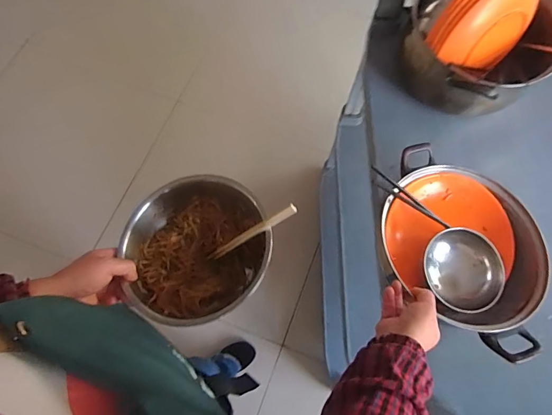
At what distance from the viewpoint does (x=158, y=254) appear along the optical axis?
626 millimetres

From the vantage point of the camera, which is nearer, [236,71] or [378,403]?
[378,403]

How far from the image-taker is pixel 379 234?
66.0 cm

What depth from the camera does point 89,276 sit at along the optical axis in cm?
52.3

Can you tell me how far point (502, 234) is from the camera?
663mm

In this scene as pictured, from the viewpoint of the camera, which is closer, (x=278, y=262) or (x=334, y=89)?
(x=278, y=262)

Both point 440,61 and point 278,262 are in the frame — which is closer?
point 440,61

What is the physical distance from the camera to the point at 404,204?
65.9 centimetres

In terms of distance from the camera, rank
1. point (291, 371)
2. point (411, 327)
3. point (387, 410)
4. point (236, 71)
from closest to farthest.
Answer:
point (387, 410) → point (411, 327) → point (291, 371) → point (236, 71)

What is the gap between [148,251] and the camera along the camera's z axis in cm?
62.6

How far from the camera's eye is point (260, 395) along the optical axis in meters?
1.40

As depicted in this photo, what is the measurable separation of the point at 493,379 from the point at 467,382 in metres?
0.04

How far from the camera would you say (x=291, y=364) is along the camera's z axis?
144.3cm

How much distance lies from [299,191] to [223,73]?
2.881ft

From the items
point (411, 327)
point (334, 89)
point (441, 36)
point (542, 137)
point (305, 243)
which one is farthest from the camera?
point (334, 89)

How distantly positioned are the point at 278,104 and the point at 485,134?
1.29 m

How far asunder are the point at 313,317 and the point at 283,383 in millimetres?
259

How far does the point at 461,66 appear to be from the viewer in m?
0.70

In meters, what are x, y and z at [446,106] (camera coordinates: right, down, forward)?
(0.328, -0.194, 0.767)

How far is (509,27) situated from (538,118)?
0.21m

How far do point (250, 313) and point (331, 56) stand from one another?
4.116 ft

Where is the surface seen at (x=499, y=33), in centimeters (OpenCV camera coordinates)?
(38.9, -30.2, 69.4)

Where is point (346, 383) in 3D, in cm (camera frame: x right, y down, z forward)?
(7.8, 19.4, 44.1)
